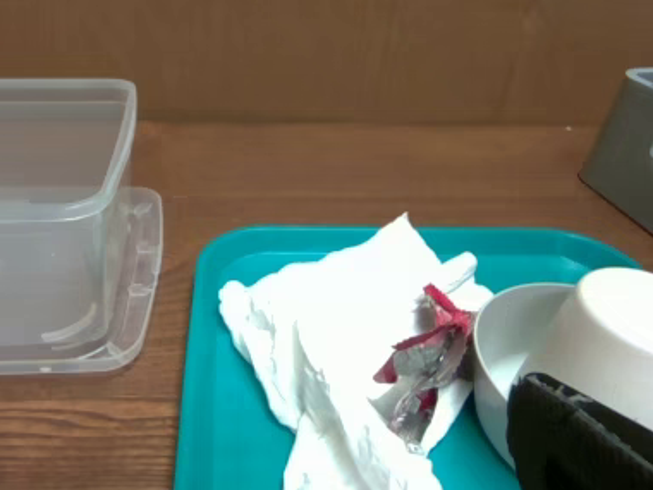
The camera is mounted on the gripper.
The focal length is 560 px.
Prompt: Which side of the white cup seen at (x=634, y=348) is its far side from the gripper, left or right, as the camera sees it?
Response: Right.

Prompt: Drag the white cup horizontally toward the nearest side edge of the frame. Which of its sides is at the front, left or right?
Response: Right.

